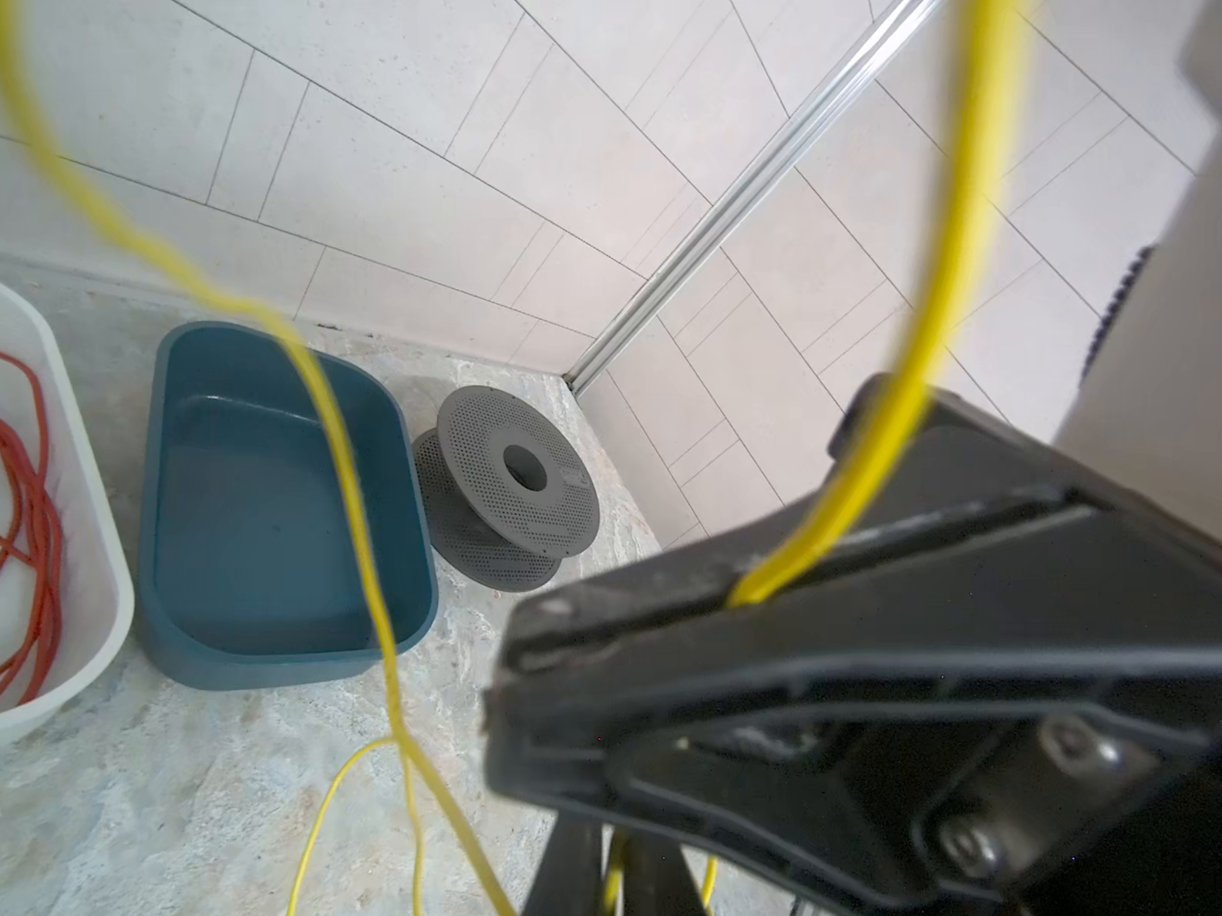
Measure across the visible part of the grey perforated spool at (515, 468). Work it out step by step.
Physical size: about 19.4 cm
Endpoints: (454, 392), (581, 550)
Size in pixels = sqrt((581 - 454)^2 + (550 - 392)^2) = 203 px
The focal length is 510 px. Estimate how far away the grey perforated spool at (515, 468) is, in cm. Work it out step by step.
Distance from the camera = focal length * physical size / size in pixels = 510 * 19.4 / 203 = 48.7 cm
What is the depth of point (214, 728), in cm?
29.6
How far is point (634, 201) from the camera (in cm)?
66.2
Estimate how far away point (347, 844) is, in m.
0.309
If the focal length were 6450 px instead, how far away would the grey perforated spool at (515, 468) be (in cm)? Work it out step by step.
Distance from the camera = focal length * physical size / size in pixels = 6450 * 19.4 / 203 = 616.4 cm
